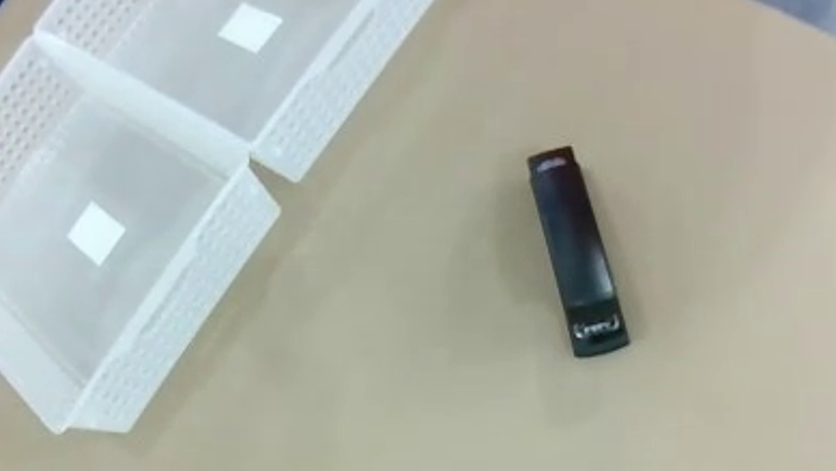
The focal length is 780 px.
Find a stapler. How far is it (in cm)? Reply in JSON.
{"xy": [579, 250], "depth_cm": 41.1}
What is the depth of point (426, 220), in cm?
49.8
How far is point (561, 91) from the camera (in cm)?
49.0
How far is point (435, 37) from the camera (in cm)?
54.0
